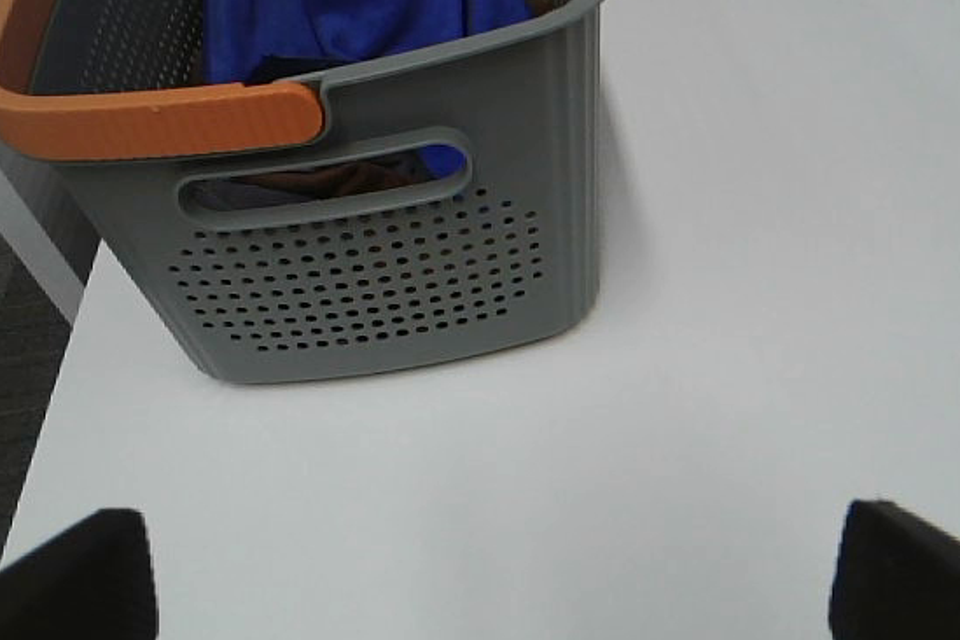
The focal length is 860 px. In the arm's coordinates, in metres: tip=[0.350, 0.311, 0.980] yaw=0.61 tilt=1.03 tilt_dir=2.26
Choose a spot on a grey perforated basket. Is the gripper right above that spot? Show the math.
Grey perforated basket: pixel (394, 292)
Where the gripper would land: below the picture
Error right in the picture ~ -0.065 m
Error up in the picture ~ 0.219 m
Picture right, in the arm's axes = (cos(yaw), sin(yaw)) = (cos(0.61), sin(0.61)) = (0.820, 0.573)
Picture up, in the arm's axes = (-sin(yaw), cos(yaw)) = (-0.573, 0.820)
Move = error right * picture right + error up * picture up = -0.065 * (0.820, 0.573) + 0.219 * (-0.573, 0.820) = (-0.179, 0.142) m
Target = tip + move = (0.350, 0.311) + (-0.179, 0.142) = (0.171, 0.453) m
Distance to move = sqrt((-0.179)**2 + 0.142**2) = 0.228 m
Lined up (within 0.02 m)? 0.228 >= 0.02, so no
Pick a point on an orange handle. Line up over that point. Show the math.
Orange handle: pixel (149, 119)
Where the gripper would land: below the picture
Error right in the picture ~ -0.132 m
Error up in the picture ~ 0.207 m
Picture right, in the arm's axes = (cos(yaw), sin(yaw)) = (cos(0.61), sin(0.61)) = (0.820, 0.573)
Picture up, in the arm's axes = (-sin(yaw), cos(yaw)) = (-0.573, 0.820)
Move = error right * picture right + error up * picture up = -0.132 * (0.820, 0.573) + 0.207 * (-0.573, 0.820) = (-0.227, 0.094) m
Target = tip + move = (0.350, 0.311) + (-0.227, 0.094) = (0.123, 0.405) m
Distance to move = sqrt((-0.227)**2 + 0.094**2) = 0.246 m
Lined up to begin with (within 0.02 m)? 0.246 >= 0.02, so no
